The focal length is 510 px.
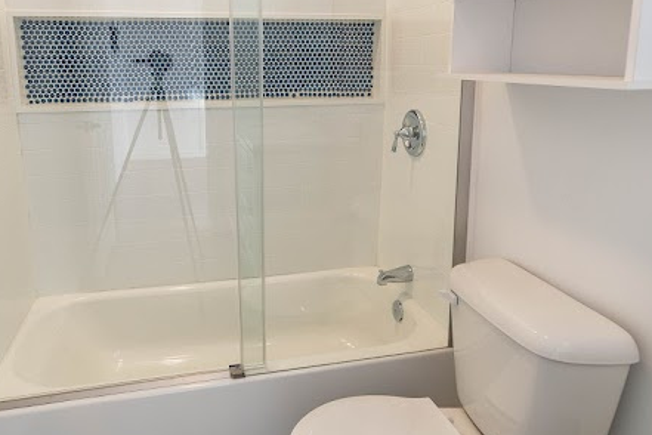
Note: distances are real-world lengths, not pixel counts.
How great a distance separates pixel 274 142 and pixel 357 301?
775 millimetres

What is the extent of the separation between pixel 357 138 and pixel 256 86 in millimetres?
573

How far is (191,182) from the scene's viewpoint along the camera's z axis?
7.37ft

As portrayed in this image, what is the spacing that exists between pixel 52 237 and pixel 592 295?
196 cm

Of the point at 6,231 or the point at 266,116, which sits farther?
the point at 266,116

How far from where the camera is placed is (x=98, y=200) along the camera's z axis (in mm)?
2145

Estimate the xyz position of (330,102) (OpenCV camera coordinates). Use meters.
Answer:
(0.00, -0.53, 2.23)

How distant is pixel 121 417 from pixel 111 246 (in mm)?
832

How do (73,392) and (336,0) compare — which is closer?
(73,392)

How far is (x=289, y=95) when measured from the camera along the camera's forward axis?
7.15ft

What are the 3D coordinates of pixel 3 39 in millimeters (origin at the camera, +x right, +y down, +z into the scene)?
(-1225, -681, 1759)

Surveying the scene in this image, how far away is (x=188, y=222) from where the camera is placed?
2.28 meters

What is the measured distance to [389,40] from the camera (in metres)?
2.15

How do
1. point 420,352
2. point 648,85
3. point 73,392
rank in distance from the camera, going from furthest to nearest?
point 420,352 > point 73,392 > point 648,85

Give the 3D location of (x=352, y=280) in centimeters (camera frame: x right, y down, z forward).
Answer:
(9, 25, 233)

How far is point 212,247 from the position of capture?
2325mm

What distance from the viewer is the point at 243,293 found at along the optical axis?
6.15 feet

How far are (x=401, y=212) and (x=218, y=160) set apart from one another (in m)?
0.83

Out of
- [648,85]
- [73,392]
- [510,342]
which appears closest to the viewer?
[648,85]

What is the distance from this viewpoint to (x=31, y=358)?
183 centimetres

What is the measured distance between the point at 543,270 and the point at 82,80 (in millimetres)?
1823

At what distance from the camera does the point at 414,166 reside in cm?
204

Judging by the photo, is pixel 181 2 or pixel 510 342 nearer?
pixel 510 342
